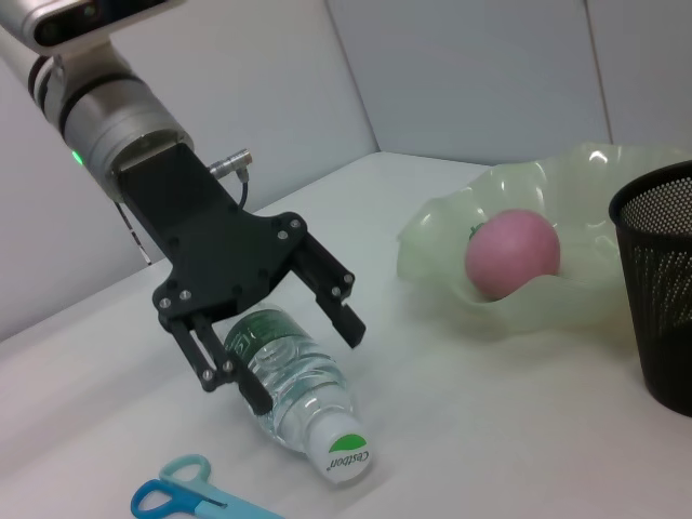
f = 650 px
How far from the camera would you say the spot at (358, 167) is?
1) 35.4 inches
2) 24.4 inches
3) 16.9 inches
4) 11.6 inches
1
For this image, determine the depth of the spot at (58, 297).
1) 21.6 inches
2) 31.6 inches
2
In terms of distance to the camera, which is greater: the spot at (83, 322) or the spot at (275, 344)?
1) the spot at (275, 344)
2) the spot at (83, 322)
2
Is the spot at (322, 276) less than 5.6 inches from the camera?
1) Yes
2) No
2
